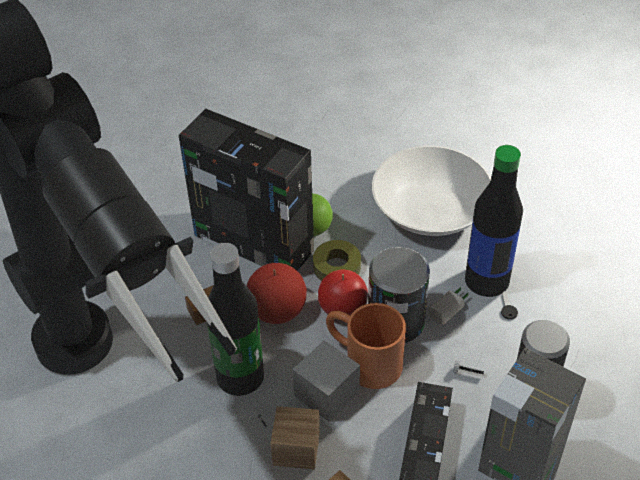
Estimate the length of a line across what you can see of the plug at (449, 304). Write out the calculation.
True size ≈ 4.6 cm
Opposite edges: (433, 318), (459, 296)
Size in the image = √((459 − 433)² + (318 − 296)²) = 34 px
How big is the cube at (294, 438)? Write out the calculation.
True size ≈ 6.8 cm
Opposite edges: (292, 467), (298, 408)
Size in the image = √((298 − 292)² + (467 − 408)²) = 59 px
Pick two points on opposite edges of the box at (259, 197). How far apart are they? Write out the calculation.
True size ≈ 18.1 cm
Opposite edges: (183, 167), (312, 218)
Size in the image = √((312 − 183)² + (218 − 167)²) = 139 px
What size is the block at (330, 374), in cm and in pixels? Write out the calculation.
True size ≈ 7.8 cm
Opposite edges: (304, 402), (348, 357)
Size in the image = √((348 − 304)² + (402 − 357)²) = 63 px
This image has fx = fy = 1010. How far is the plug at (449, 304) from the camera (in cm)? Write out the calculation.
Distance from the camera = focal length × true size / size in the image = 1010 × 4.6 / 34 = 136.6 cm
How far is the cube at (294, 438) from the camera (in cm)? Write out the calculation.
Distance from the camera = focal length × true size / size in the image = 1010 × 6.8 / 59 = 116.4 cm
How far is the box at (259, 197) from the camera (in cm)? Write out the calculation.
Distance from the camera = focal length × true size / size in the image = 1010 × 18.1 / 139 = 131.5 cm
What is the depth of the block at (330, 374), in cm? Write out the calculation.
Distance from the camera = focal length × true size / size in the image = 1010 × 7.8 / 63 = 125.0 cm
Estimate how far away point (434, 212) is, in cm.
143.6
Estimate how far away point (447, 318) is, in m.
1.298
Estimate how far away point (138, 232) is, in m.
0.873
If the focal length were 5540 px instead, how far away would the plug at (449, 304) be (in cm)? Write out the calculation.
Distance from the camera = focal length × true size / size in the image = 5540 × 4.6 / 34 = 749.5 cm
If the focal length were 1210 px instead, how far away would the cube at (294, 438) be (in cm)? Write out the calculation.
Distance from the camera = focal length × true size / size in the image = 1210 × 6.8 / 59 = 139.5 cm
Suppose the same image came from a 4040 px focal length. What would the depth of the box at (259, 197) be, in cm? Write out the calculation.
Distance from the camera = focal length × true size / size in the image = 4040 × 18.1 / 139 = 526.1 cm
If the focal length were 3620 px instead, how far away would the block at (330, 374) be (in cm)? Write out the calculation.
Distance from the camera = focal length × true size / size in the image = 3620 × 7.8 / 63 = 448.2 cm
